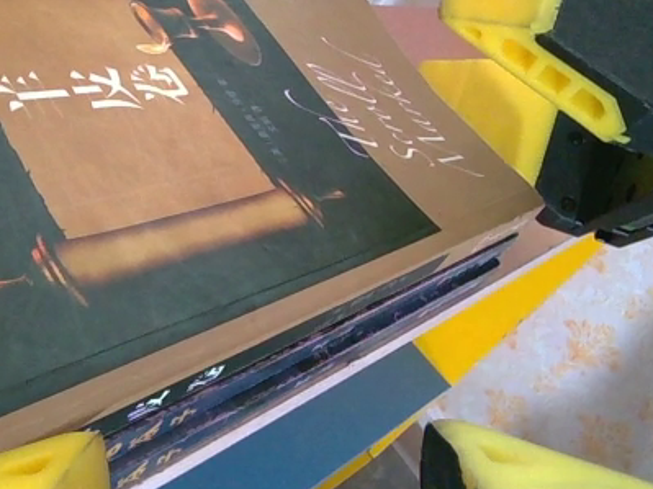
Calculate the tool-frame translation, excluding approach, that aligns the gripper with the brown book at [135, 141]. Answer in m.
0.031 meters left; 0.023 meters up
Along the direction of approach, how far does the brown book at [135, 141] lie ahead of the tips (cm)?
roughly 7.3 centimeters
